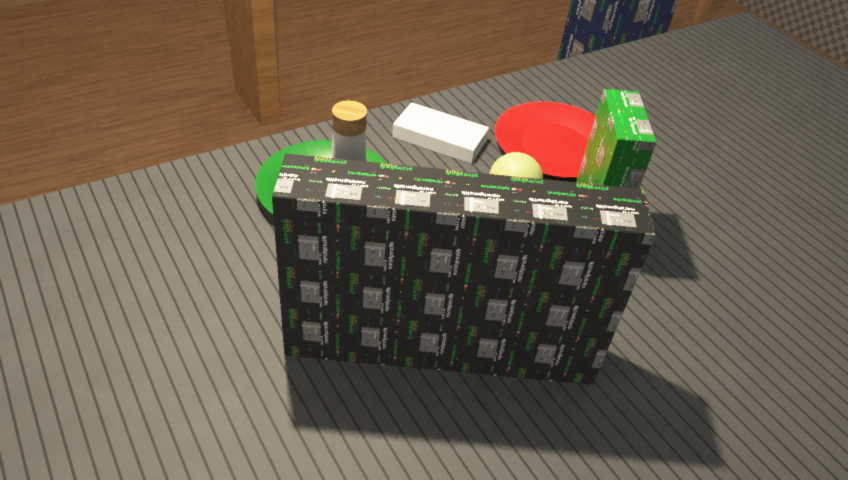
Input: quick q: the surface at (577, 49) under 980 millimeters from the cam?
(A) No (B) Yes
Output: A
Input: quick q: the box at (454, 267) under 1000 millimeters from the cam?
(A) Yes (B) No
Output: A
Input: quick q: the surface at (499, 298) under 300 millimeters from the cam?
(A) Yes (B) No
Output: B
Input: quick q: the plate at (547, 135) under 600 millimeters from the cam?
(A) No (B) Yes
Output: A
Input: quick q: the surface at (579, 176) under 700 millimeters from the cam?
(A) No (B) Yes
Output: A
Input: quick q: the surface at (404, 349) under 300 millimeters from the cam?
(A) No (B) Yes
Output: A
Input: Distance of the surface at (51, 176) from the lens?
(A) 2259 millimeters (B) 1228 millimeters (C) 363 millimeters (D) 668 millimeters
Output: A
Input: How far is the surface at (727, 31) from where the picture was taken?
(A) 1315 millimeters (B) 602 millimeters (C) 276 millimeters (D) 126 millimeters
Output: A
